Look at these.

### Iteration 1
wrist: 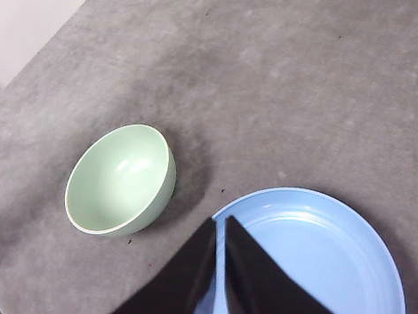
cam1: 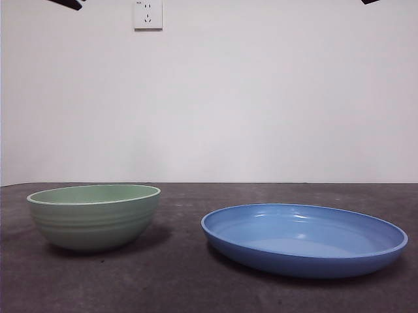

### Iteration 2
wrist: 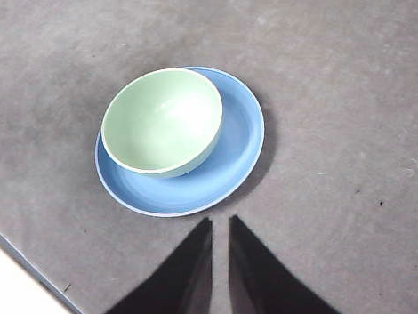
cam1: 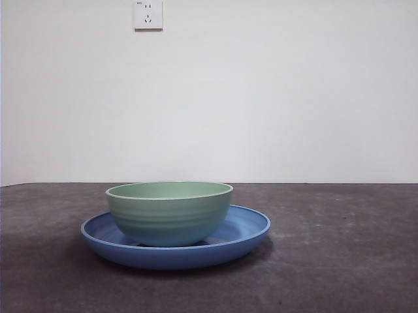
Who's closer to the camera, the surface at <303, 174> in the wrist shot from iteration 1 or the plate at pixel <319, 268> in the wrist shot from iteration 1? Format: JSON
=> {"value": "plate at pixel <319, 268> in the wrist shot from iteration 1"}
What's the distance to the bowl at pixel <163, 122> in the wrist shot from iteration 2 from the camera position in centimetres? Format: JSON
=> {"value_cm": 49.0}
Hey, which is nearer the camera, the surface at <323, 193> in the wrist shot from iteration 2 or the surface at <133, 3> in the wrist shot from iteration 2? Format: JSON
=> {"value": "surface at <323, 193> in the wrist shot from iteration 2"}
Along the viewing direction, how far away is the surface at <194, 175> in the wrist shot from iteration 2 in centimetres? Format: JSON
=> {"value_cm": 44.8}
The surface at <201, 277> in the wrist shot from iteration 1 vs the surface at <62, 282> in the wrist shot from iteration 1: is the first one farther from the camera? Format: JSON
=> {"value": false}
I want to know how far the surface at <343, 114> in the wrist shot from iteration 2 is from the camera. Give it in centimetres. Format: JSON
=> {"value_cm": 45.6}
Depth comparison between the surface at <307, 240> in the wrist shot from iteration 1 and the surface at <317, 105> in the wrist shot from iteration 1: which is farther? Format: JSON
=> {"value": "surface at <317, 105> in the wrist shot from iteration 1"}
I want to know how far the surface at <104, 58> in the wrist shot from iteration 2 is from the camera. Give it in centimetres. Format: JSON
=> {"value_cm": 58.3}
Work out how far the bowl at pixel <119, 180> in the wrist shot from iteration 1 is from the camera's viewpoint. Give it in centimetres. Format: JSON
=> {"value_cm": 51.3}
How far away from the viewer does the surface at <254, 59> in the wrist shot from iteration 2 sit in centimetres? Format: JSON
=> {"value_cm": 52.5}
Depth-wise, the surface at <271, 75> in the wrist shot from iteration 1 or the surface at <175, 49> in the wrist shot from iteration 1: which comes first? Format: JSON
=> {"value": "surface at <271, 75> in the wrist shot from iteration 1"}
